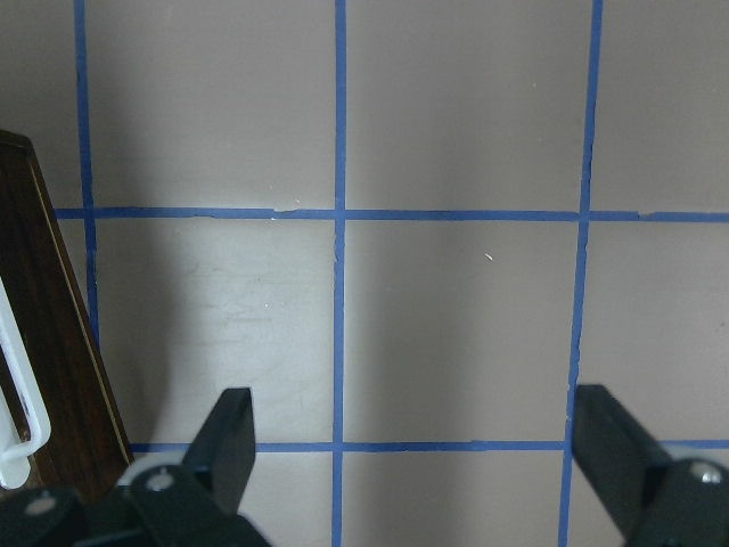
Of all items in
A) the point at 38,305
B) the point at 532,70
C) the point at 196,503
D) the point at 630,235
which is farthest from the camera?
the point at 630,235

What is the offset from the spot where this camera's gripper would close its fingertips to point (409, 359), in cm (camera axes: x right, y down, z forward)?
(2.3, 4.7, 36.0)

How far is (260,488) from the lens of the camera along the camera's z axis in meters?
0.531

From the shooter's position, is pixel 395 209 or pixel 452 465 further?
pixel 452 465

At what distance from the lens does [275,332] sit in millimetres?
512

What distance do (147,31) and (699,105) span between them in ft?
1.673

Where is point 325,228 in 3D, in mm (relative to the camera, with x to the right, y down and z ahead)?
(-46, -40, 499)

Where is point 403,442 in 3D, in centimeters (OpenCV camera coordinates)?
(3.0, 17.0, 52.9)

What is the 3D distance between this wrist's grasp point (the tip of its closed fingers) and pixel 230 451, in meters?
0.058

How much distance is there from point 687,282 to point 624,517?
1.588 feet

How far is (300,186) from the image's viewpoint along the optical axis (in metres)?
0.494

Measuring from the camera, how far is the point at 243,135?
1.593 ft

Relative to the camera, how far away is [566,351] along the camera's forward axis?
527 millimetres

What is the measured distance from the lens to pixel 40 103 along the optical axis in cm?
47.6

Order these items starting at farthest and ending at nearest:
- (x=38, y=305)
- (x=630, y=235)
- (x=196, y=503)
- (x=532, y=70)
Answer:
(x=630, y=235) → (x=532, y=70) → (x=38, y=305) → (x=196, y=503)

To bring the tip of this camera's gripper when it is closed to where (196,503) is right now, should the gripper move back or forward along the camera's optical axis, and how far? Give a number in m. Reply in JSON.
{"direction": "back", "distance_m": 0.063}

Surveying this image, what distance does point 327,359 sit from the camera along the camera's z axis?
516mm

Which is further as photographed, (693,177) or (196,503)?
(693,177)

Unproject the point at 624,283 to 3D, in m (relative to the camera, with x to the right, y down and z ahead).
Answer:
(0.246, 0.011, 0.523)

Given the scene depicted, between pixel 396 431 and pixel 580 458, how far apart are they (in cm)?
40.5

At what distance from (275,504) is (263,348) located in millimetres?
161

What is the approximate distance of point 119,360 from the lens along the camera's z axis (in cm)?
51.0

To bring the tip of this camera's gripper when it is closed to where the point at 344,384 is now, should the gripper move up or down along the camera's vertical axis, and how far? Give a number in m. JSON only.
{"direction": "down", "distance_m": 0.071}

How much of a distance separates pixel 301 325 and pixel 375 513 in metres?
0.207

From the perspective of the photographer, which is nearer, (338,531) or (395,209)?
(395,209)

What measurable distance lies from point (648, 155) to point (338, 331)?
338 millimetres

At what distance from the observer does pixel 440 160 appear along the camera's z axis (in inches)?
19.43
